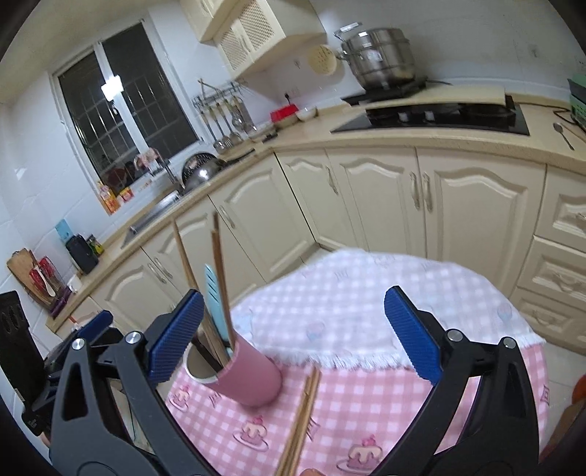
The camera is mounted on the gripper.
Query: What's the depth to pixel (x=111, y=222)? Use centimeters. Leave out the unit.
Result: 119.8
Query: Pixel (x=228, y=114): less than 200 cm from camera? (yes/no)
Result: Yes.
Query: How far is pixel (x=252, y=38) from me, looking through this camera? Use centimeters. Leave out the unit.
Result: 101.1
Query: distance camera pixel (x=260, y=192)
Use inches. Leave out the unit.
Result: 47.7
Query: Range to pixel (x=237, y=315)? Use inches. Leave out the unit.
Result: 15.4
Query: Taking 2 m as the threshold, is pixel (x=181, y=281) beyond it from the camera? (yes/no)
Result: No.
